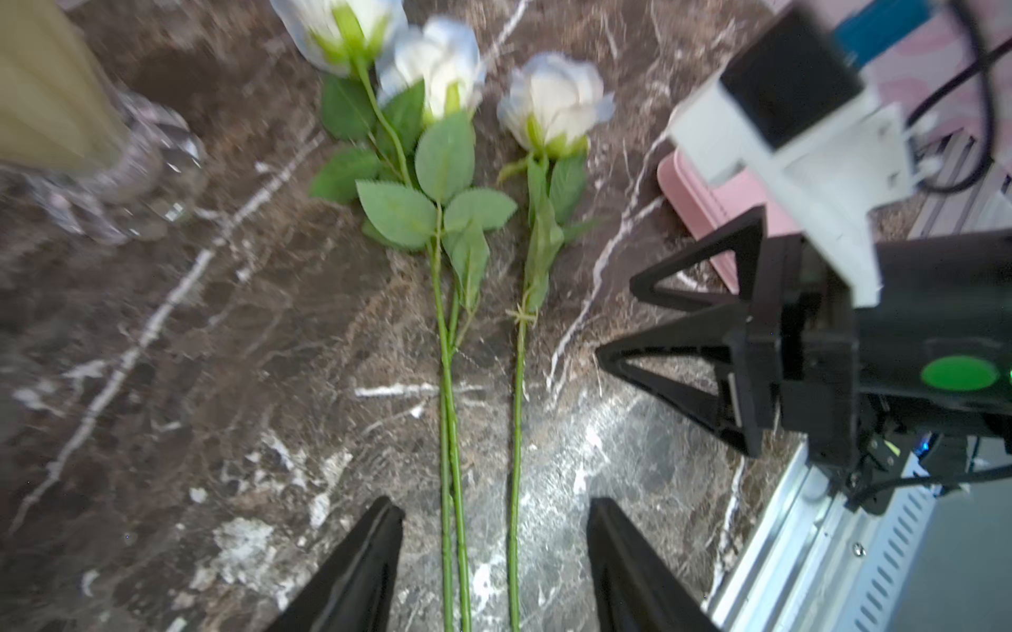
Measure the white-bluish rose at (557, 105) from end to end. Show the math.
True size ≈ 6.2 cm
Edges: (523, 68), (586, 136)
Apparent size = sqrt((586 - 523)^2 + (136 - 68)^2) = 93 px
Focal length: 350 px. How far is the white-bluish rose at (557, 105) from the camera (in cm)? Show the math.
Depth = focal length * true size / apparent size = 350 * 6.2 / 93 = 23.3 cm
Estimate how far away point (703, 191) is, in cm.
27.8
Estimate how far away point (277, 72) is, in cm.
25.8
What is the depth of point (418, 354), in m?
0.25
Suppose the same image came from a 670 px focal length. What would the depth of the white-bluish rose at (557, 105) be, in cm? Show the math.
Depth = focal length * true size / apparent size = 670 * 6.2 / 93 = 44.7 cm
